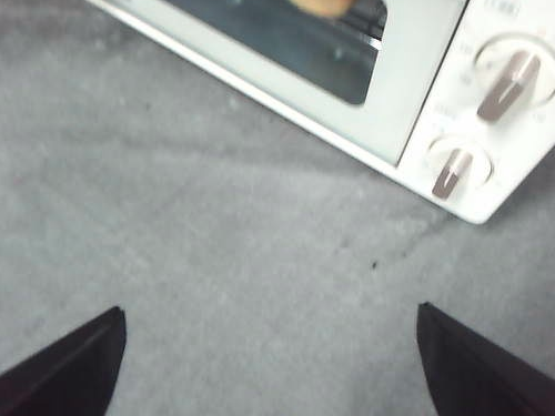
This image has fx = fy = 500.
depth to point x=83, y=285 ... 33.4 centimetres.
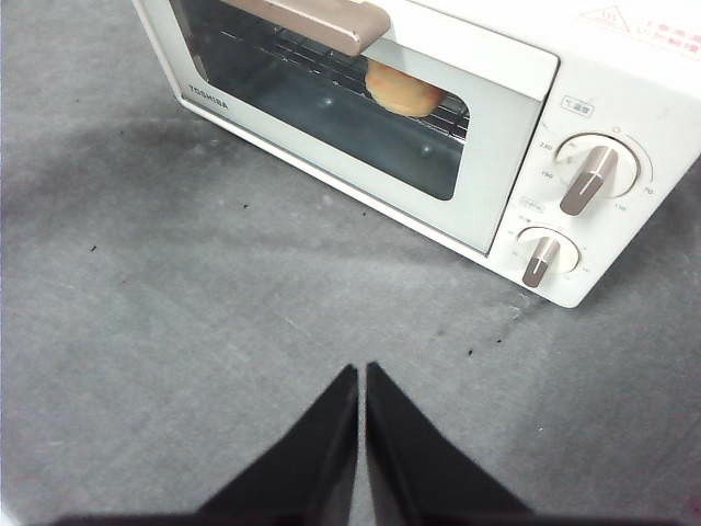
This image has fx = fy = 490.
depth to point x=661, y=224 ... 39.3 centimetres.
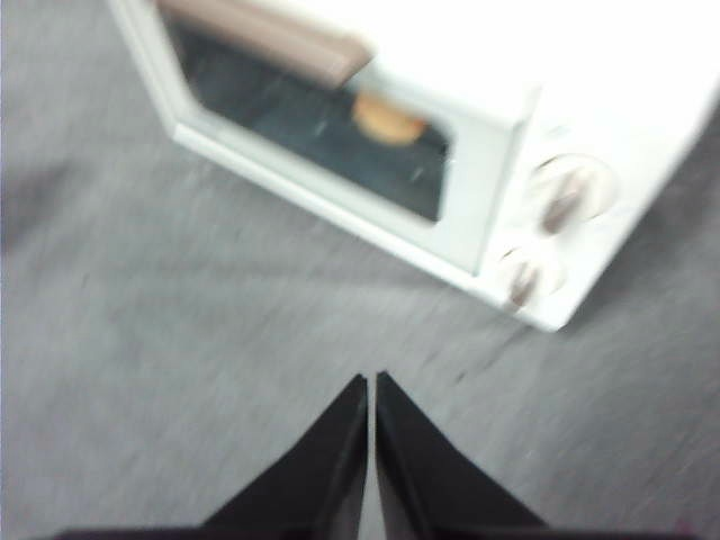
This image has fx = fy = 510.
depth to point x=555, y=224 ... 23.9 centimetres.
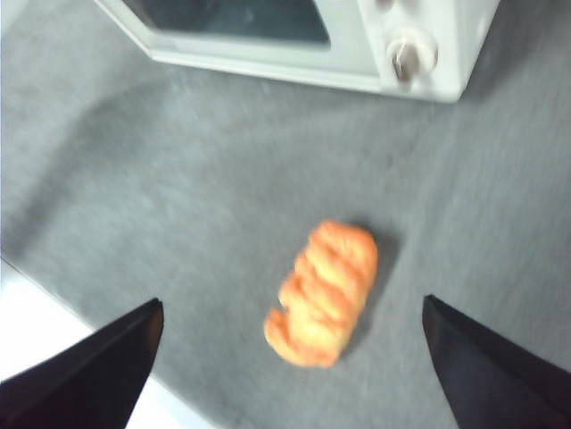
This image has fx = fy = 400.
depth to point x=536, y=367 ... 8.1 centimetres.
